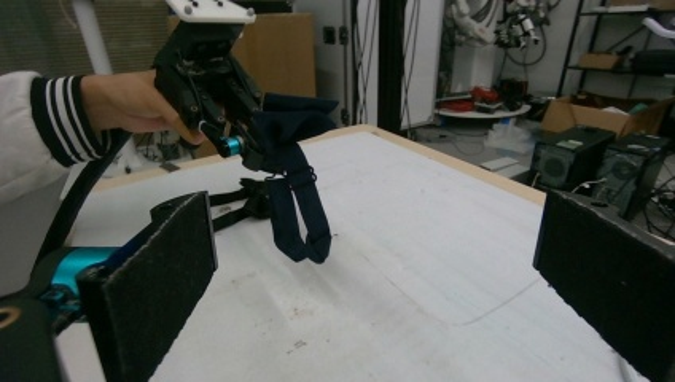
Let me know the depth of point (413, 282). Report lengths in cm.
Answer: 31.6
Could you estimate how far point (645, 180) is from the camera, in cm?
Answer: 143.1
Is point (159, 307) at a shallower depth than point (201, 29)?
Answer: yes
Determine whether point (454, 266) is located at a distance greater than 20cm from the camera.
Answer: yes
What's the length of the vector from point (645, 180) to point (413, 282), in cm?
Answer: 165.2
